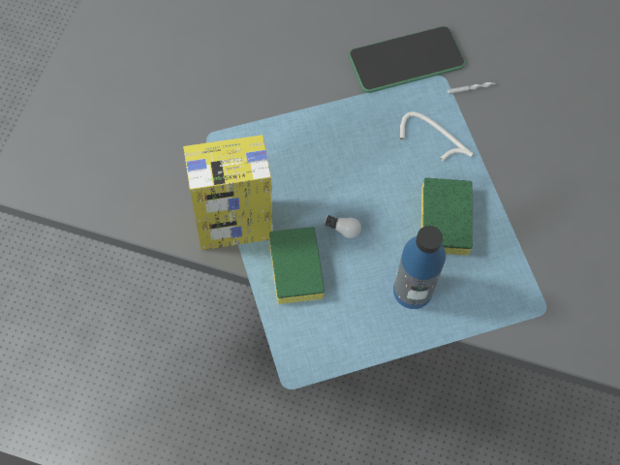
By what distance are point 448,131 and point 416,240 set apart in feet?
0.98

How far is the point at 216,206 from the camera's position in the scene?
119.0 centimetres

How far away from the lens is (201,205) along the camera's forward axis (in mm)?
1181

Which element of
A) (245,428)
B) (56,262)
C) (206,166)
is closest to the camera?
(206,166)

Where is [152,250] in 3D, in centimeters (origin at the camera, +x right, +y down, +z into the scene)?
(-21.0, 2.4, 129.8)

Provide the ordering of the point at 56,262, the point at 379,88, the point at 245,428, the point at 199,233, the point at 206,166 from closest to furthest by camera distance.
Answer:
1. the point at 206,166
2. the point at 199,233
3. the point at 379,88
4. the point at 245,428
5. the point at 56,262

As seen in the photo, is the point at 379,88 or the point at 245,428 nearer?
the point at 379,88

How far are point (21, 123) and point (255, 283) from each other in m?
0.41

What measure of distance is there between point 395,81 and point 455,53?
0.10 metres

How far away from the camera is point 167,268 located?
211.6 centimetres

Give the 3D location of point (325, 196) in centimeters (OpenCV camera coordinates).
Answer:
(2.2, -5.0, 133.5)

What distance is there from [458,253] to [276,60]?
1.302ft

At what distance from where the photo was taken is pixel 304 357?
123.6 centimetres

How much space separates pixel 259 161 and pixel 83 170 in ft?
1.03

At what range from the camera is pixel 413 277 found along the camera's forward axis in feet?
3.87

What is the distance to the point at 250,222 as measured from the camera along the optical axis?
1.25 metres

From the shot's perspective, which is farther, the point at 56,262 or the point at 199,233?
the point at 56,262

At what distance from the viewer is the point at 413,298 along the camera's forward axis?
1235 mm

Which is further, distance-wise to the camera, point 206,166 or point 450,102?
point 450,102

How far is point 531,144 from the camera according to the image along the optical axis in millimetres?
1379

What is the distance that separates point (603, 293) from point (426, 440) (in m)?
0.78

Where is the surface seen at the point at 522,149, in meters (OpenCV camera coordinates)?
(0.300, -0.117, 1.375)

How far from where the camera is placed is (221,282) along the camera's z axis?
6.908ft
